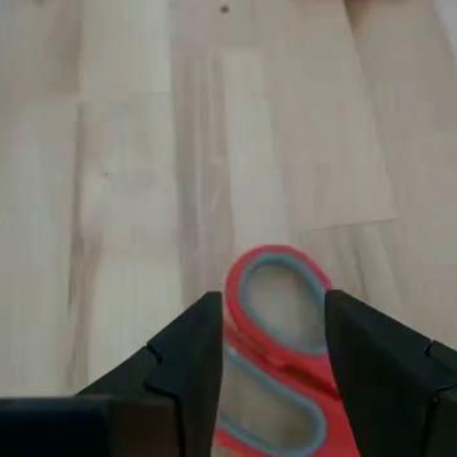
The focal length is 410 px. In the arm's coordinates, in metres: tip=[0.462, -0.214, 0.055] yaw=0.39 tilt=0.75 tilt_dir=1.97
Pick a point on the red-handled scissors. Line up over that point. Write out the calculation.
Red-handled scissors: at (287, 363)
Going straight down, the gripper lands at: (262, 332)
Gap right in the picture ≈ 0.008 m
Gap up in the picture ≈ -0.011 m
Picture right, in the arm's axes = (cos(yaw), sin(yaw)) = (cos(0.39), sin(0.39)) = (0.925, 0.380)
Picture up, in the arm's axes = (-sin(yaw), cos(yaw)) = (-0.380, 0.925)
Move = gap right × picture right + gap up × picture up = 0.008 × (0.925, 0.380) + (-0.011) × (-0.380, 0.925) = (0.012, -0.007) m
New position = tip + move = (0.462, -0.214) + (0.012, -0.007) = (0.474, -0.221) m
Distance to move = √(0.012² + (-0.007)²) = 0.014 m
Lined up already (within 0.02 m)? 0.014 < 0.02, so yes
